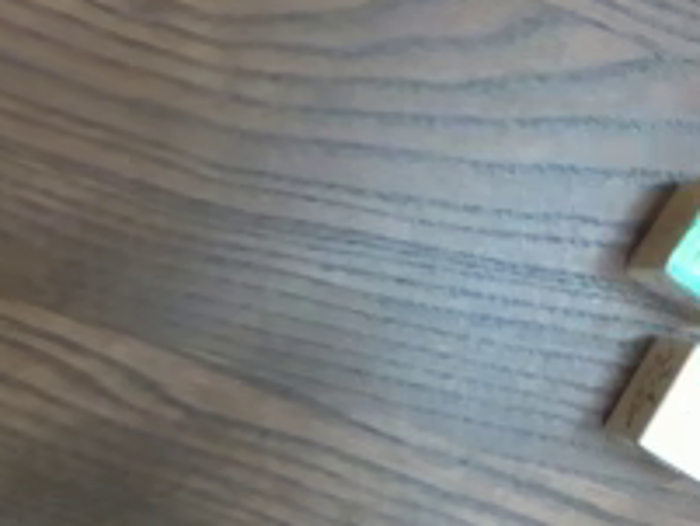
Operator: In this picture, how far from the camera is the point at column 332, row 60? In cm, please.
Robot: 31 cm.
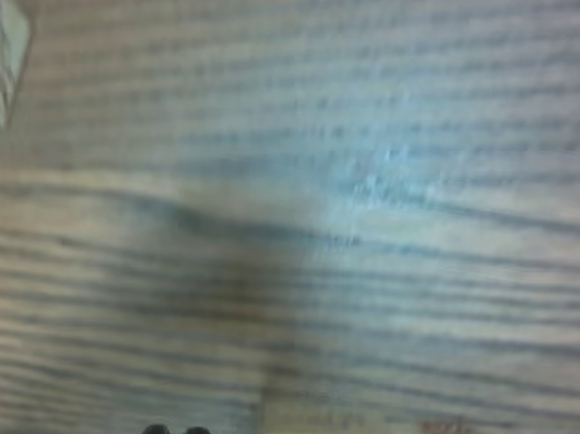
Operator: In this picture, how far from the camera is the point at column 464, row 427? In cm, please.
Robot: 16 cm.
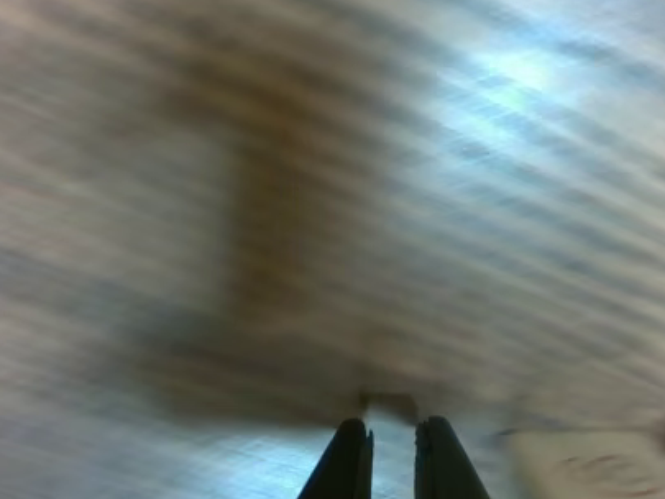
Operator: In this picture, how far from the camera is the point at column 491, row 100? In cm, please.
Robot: 9 cm.
